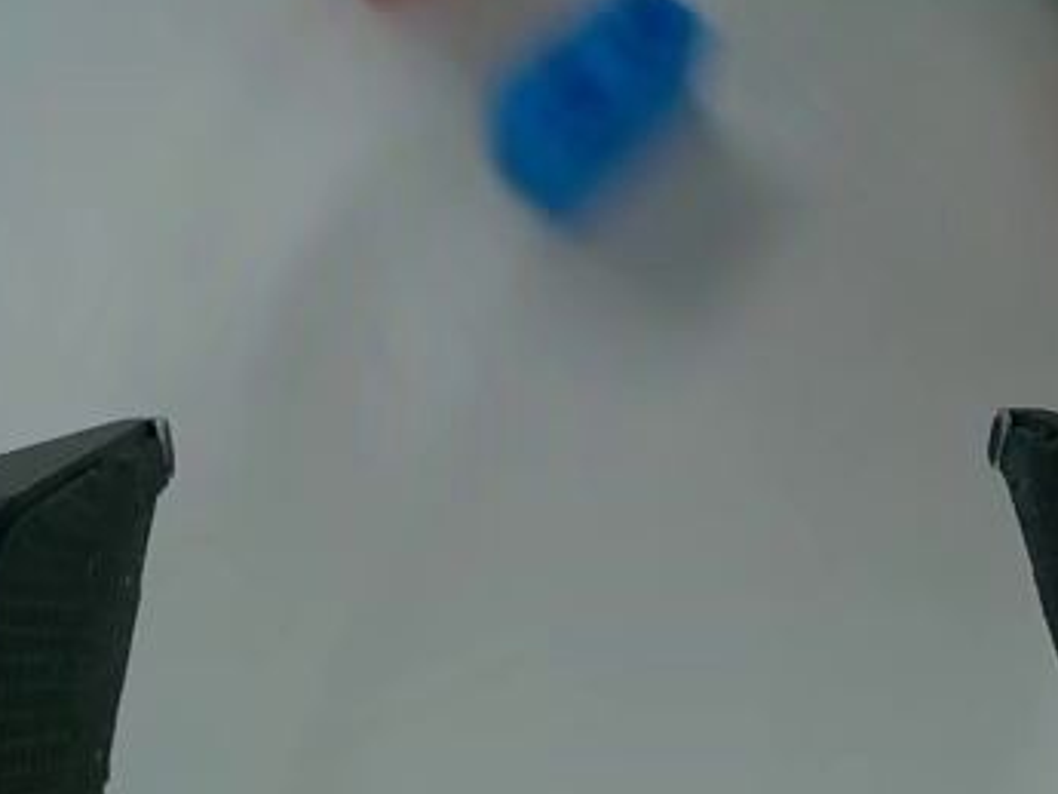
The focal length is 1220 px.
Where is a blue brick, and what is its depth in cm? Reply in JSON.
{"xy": [581, 111], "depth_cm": 18.5}
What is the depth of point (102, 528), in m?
0.088
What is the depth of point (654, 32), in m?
0.188
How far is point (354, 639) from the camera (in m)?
0.163
